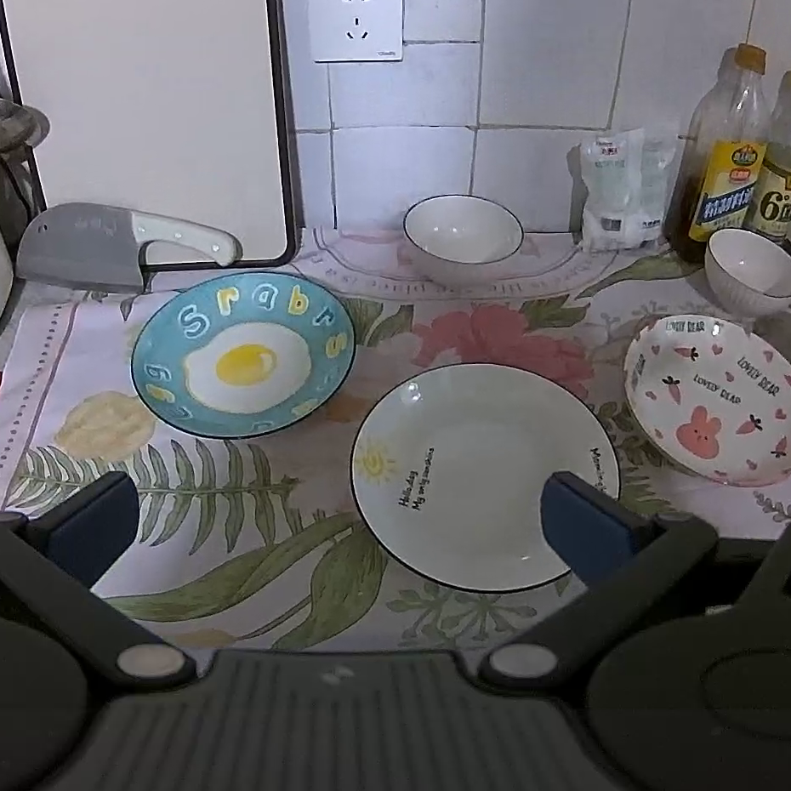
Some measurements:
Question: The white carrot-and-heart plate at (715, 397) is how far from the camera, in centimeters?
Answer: It's roughly 51 centimeters from the lens.

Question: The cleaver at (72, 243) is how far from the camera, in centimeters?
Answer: It's roughly 62 centimeters from the lens.

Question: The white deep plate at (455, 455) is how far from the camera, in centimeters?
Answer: It's roughly 48 centimeters from the lens.

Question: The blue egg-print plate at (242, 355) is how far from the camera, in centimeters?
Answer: It's roughly 57 centimeters from the lens.

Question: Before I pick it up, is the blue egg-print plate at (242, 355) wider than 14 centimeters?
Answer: Yes.

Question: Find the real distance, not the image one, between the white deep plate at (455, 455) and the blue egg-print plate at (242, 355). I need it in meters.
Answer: Looks like 0.21 meters.

